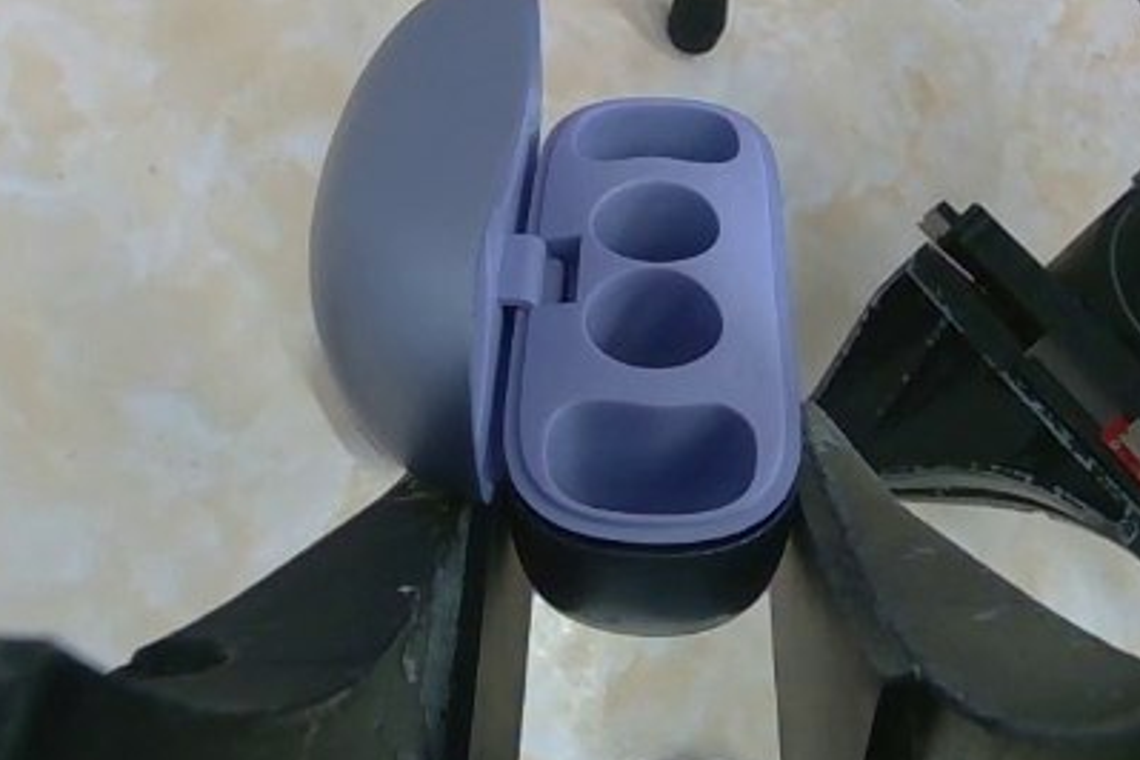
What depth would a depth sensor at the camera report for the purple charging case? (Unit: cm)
around 11.7 cm
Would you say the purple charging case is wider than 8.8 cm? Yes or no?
no
